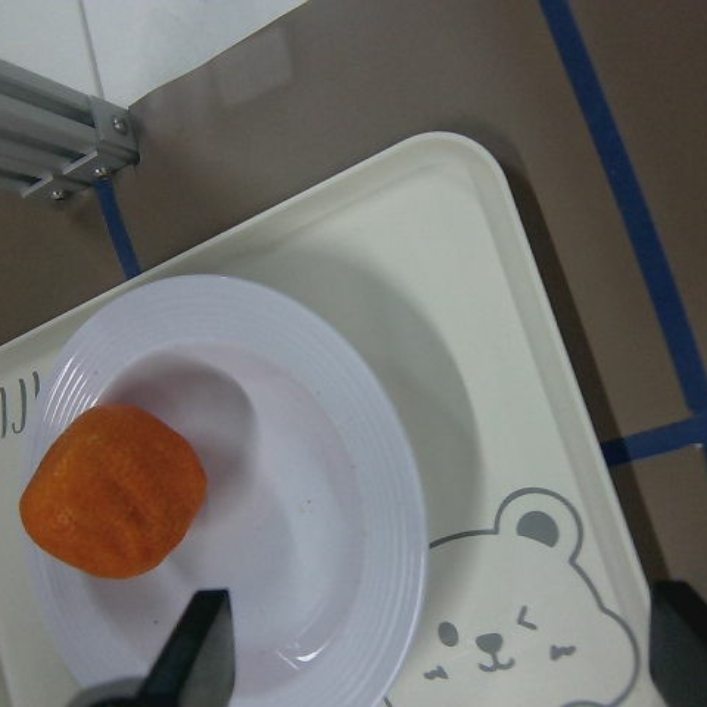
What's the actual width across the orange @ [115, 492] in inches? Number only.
2.7
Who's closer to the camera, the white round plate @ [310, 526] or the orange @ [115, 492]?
orange
